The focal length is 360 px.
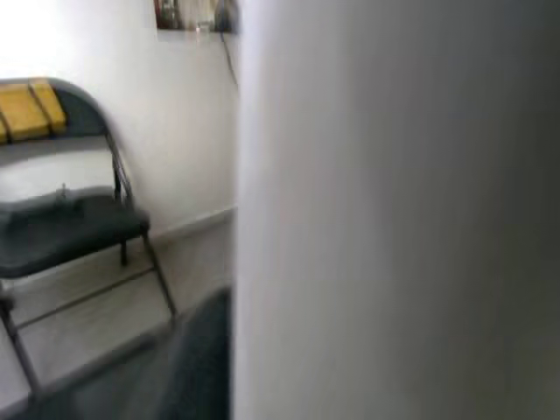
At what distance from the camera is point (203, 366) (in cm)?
6.7

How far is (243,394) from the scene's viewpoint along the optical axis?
6.2cm

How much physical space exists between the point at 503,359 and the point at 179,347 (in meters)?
0.056

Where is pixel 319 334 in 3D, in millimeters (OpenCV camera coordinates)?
(6, 20, 55)

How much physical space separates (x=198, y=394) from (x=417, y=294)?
43 mm

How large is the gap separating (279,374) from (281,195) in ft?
0.101

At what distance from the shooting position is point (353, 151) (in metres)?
0.047

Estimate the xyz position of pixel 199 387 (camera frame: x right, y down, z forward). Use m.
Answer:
(-0.015, 0.033, 0.064)

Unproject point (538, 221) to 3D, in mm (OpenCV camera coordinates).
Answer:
(32, 2, 44)

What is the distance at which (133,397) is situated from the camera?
0.209 feet

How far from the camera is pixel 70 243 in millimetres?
918

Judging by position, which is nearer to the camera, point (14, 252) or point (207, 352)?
point (207, 352)

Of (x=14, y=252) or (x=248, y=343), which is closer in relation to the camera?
(x=248, y=343)

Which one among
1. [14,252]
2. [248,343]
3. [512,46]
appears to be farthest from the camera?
[14,252]

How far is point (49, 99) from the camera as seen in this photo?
1039 millimetres

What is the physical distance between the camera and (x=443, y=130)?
4.3cm

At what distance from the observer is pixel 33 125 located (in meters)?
1.025

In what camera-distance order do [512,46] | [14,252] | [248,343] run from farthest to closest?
[14,252] > [248,343] > [512,46]

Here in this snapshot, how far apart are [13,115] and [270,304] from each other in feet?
4.023

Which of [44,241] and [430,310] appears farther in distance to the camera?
[44,241]

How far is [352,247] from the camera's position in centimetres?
5.1
